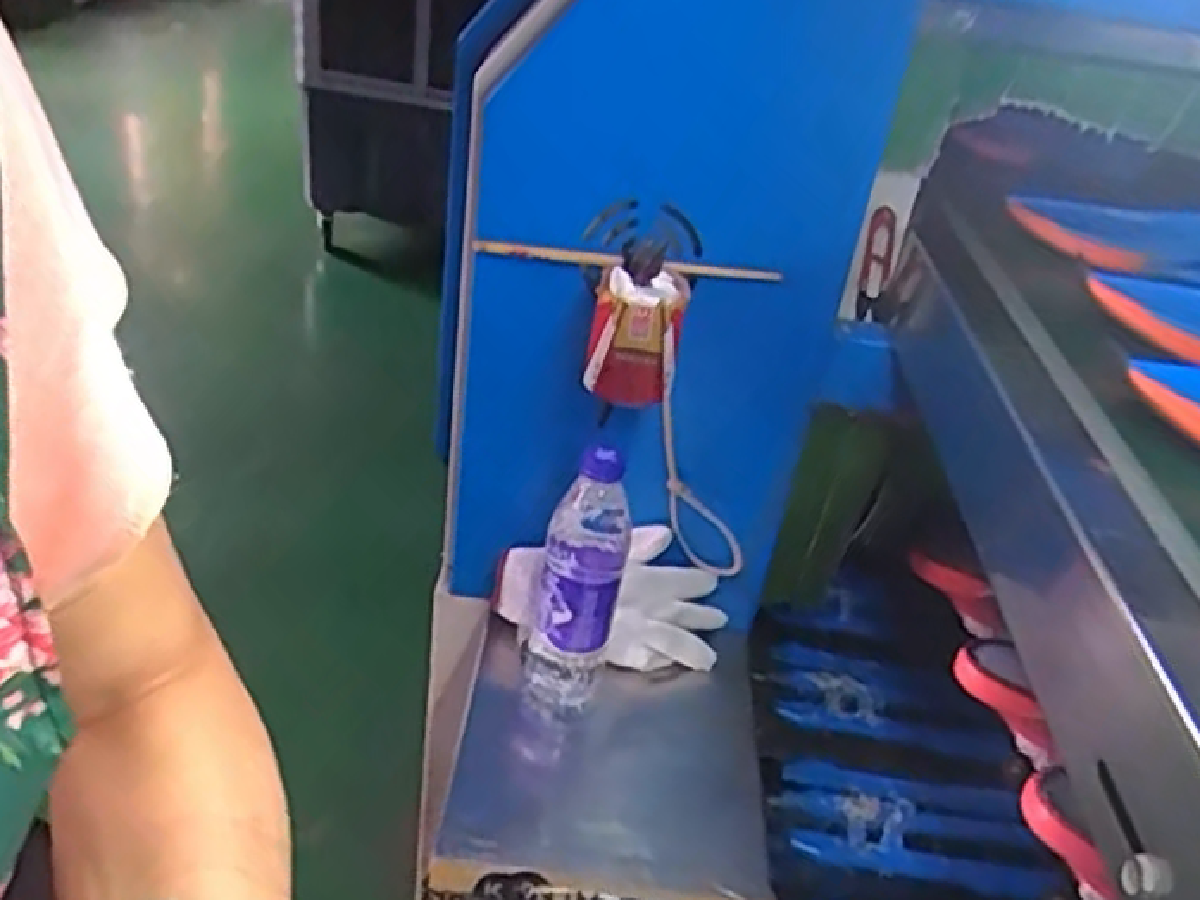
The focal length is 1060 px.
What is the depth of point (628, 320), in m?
0.73
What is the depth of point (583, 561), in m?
0.79
